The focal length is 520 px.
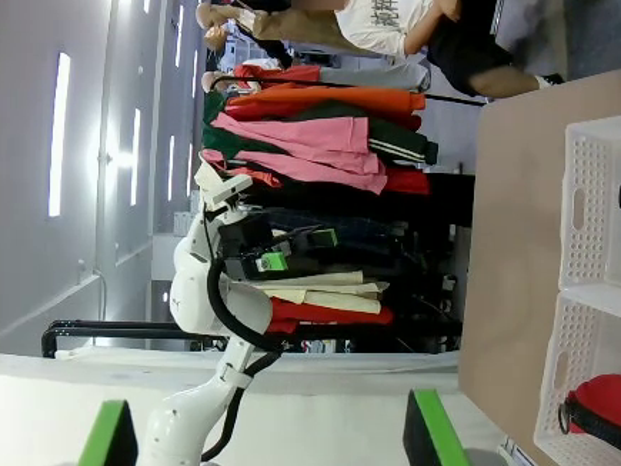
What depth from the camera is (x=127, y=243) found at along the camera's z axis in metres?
4.177

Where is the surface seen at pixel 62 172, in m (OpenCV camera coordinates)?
(-1.496, -0.383, 2.878)

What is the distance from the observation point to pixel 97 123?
3.490 m

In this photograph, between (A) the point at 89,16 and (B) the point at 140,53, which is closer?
(A) the point at 89,16

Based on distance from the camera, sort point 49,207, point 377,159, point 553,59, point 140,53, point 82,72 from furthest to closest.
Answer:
point 140,53 > point 82,72 > point 49,207 > point 553,59 > point 377,159

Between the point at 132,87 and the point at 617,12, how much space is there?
12.477ft

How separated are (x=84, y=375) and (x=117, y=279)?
2.292 meters

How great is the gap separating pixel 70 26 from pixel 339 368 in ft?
8.532

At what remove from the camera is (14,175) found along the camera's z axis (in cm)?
227.2

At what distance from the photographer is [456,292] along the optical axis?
10.043ft

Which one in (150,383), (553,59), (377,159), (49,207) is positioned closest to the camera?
(150,383)

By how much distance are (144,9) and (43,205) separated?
267.3 cm

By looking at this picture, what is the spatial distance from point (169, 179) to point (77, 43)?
234.8cm

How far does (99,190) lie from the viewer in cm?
353.1

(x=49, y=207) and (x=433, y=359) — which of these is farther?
(x=49, y=207)

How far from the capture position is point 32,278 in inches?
96.47

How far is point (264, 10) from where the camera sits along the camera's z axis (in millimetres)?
2692

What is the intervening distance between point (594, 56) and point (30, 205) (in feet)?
8.974

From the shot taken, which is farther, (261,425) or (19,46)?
(19,46)

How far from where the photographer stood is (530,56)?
2.246 m

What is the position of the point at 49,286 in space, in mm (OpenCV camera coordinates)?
(-1485, 297, 2682)

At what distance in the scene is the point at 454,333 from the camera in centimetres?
255.6

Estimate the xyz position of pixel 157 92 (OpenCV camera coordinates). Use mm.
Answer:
(-1522, -1439, 4957)
